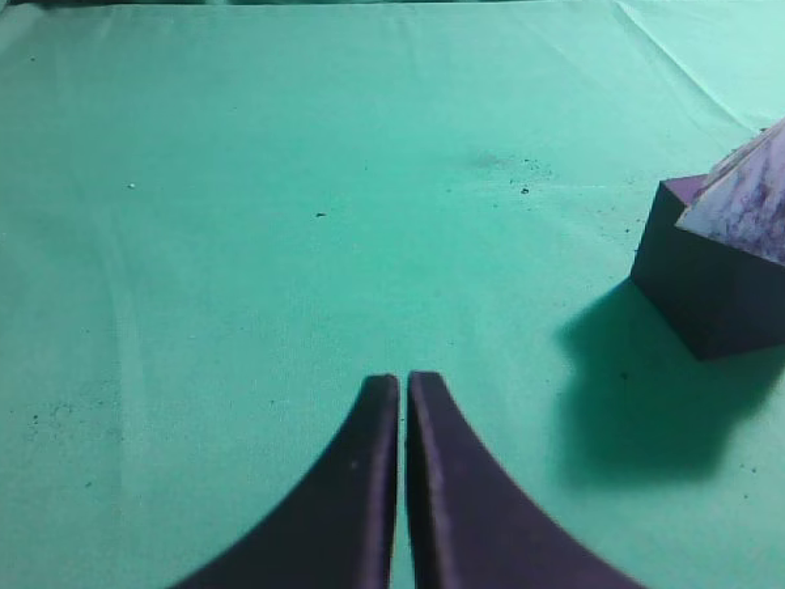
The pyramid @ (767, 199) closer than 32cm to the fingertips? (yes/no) Yes
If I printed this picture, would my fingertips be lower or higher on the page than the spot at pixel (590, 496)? Higher
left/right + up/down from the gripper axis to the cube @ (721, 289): Right 13.5cm, then down 4.0cm
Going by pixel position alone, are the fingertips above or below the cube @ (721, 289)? Below
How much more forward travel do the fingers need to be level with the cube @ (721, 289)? Roughly 15.0cm
